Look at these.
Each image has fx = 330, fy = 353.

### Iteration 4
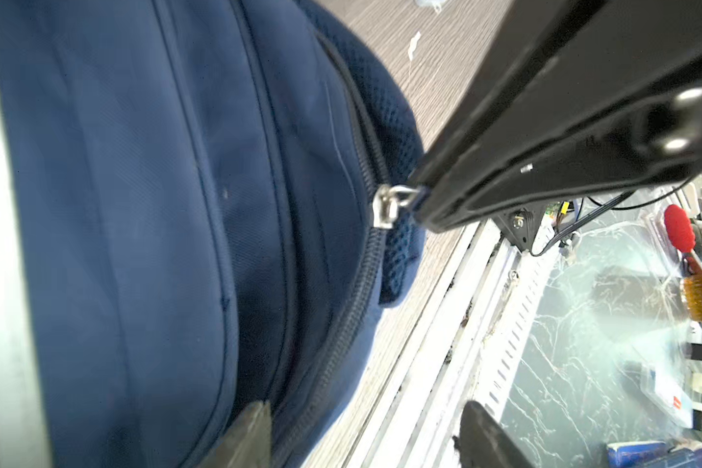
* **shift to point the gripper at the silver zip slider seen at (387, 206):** right 0.010 metres; up 0.049 metres

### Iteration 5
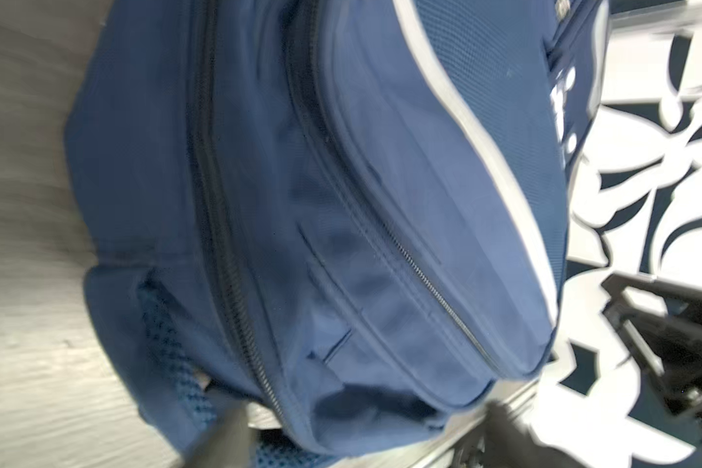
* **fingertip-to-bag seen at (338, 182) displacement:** left 0.005 metres; up 0.056 metres; forward 0.036 metres
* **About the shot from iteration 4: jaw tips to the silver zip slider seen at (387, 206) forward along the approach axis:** 0.035 metres
